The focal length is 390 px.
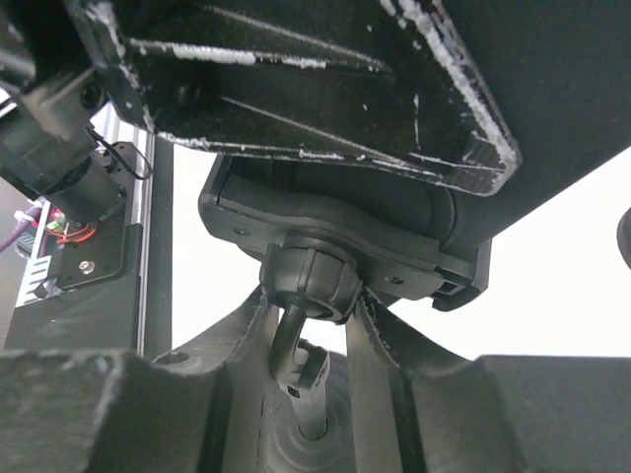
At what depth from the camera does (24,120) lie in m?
0.310

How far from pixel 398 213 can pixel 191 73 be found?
2.69 inches

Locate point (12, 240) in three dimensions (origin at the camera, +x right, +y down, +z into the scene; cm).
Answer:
(-34.1, -0.1, 42.6)

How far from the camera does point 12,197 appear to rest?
0.472 m

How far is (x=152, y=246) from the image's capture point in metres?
0.406

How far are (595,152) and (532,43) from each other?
0.027 meters

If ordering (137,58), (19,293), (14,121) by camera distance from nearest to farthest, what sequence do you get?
1. (137,58)
2. (14,121)
3. (19,293)

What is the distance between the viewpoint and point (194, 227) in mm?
405

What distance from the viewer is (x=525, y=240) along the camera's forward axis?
33.1 centimetres

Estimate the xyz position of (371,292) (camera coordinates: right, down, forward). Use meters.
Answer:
(0.018, 0.017, 0.127)

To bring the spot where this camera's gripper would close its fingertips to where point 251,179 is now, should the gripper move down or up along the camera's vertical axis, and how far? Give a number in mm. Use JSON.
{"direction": "up", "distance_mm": 37}

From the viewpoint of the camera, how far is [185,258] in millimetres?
386

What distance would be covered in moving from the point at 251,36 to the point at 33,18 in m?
0.038

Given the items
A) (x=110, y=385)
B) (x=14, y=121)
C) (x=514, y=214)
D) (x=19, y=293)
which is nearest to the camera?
(x=110, y=385)

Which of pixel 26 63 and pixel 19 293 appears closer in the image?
pixel 26 63

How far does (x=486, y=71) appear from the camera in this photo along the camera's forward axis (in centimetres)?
7.0

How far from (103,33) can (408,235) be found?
0.091m

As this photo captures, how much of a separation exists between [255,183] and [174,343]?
268mm

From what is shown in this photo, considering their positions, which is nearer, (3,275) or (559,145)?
(559,145)

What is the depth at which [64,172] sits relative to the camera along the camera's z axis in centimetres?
35.5

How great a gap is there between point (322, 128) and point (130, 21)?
4.1 centimetres

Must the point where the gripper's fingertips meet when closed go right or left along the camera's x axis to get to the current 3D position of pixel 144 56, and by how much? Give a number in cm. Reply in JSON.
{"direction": "left", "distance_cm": 3.1}

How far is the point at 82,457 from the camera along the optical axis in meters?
0.030

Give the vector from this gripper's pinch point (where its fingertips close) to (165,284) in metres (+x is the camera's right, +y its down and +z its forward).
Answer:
(-0.146, 0.024, 0.225)

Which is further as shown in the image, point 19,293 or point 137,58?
point 19,293

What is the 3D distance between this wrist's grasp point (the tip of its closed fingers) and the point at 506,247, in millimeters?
246

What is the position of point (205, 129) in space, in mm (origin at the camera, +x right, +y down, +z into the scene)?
(-25, -25, 86)
